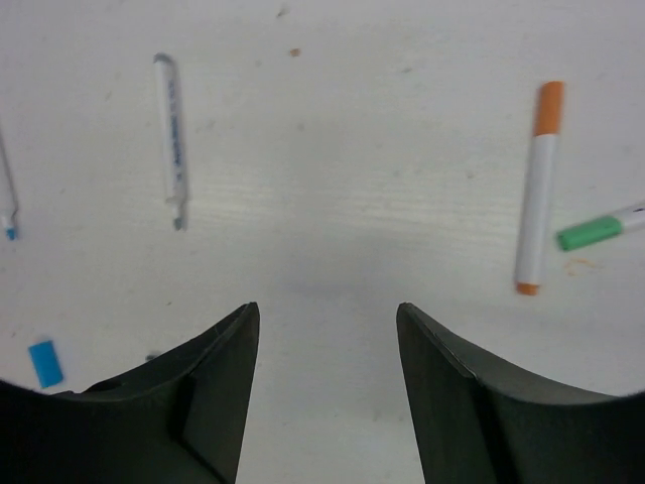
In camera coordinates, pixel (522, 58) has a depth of 23 cm.
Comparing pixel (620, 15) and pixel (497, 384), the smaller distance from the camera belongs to pixel (497, 384).
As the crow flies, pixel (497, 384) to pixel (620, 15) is 26 cm.
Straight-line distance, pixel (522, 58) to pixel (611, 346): 18 cm.
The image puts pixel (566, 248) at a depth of 23 cm.
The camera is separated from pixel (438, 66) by 24 cm.
